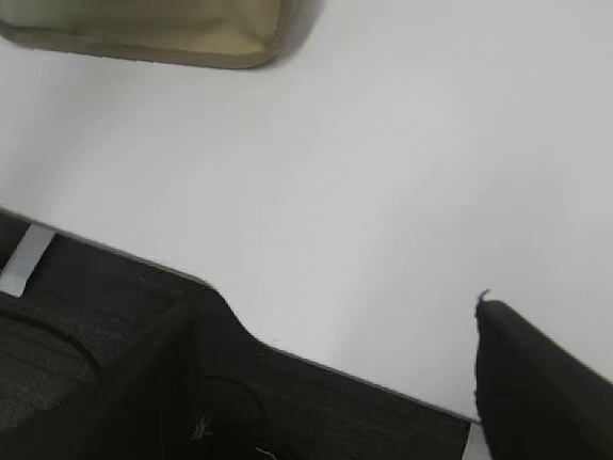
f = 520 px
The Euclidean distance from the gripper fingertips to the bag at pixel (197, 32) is 0.33 m.
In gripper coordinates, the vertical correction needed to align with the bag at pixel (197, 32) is 0.05 m up.
